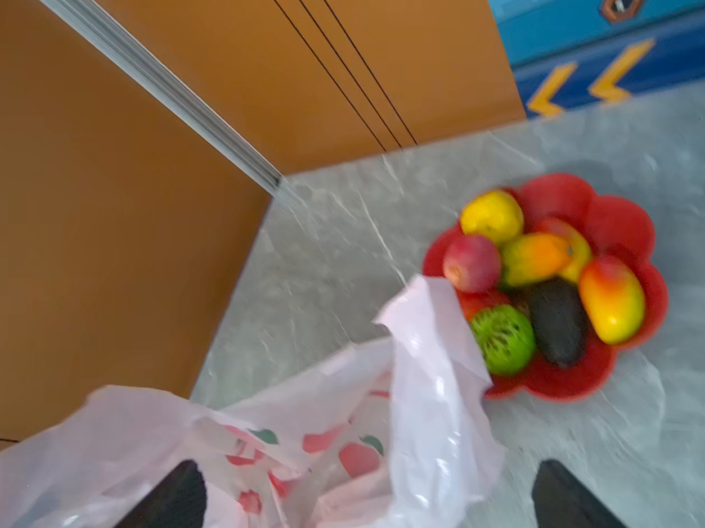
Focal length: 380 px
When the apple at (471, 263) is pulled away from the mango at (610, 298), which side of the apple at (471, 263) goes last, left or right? Right.
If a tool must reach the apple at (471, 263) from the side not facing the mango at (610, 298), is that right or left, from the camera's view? Left.
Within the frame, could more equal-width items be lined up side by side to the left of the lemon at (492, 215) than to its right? Yes.
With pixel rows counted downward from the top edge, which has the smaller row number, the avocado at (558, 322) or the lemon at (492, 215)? The lemon.
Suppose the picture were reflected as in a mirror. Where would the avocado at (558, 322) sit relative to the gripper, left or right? Left.
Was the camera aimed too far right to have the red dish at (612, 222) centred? No.
